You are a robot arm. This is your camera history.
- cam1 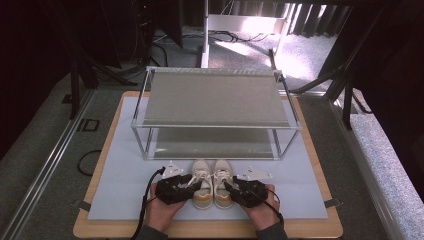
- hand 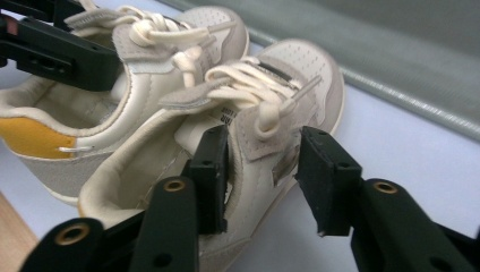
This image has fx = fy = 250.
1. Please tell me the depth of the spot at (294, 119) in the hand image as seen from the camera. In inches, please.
3.9 in
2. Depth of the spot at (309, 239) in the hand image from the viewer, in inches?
5.0 in
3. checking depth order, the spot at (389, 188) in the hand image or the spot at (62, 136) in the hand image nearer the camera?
the spot at (389, 188) in the hand image
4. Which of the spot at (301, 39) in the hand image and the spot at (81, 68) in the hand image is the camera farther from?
the spot at (301, 39) in the hand image
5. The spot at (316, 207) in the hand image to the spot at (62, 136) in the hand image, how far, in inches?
4.3 in
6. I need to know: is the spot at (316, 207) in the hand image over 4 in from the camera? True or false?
false
